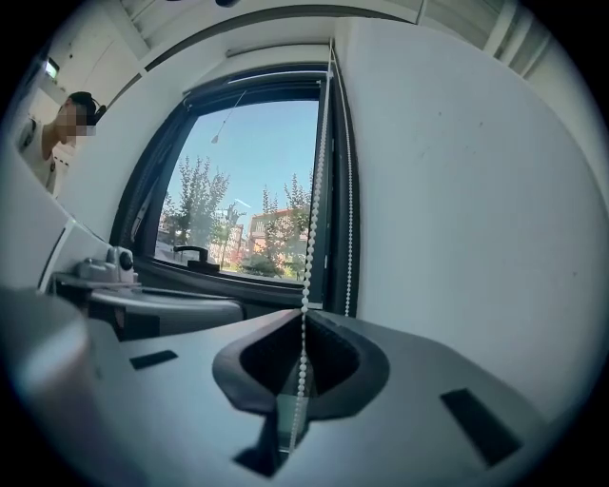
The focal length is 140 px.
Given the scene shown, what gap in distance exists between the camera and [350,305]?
193 millimetres

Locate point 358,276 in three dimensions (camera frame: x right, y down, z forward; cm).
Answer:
(7.9, 5.2, 20.3)

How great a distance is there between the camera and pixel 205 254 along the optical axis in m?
0.372

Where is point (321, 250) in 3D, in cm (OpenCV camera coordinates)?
(2.8, 1.6, 24.8)

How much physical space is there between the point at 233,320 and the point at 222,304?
13 mm

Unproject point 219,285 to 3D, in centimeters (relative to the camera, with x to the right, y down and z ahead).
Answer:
(-16.5, 8.5, 24.6)

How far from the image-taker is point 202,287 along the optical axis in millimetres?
246

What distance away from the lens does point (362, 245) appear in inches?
8.32

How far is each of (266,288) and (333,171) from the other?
0.274 metres

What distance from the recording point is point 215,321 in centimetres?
8.0

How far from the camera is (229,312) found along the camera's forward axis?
0.286 ft

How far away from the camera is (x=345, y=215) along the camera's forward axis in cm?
22.4

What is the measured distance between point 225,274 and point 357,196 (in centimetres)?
36.9

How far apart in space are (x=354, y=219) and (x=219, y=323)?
21.6 centimetres

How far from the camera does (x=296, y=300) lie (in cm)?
23.5

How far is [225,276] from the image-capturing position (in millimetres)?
344
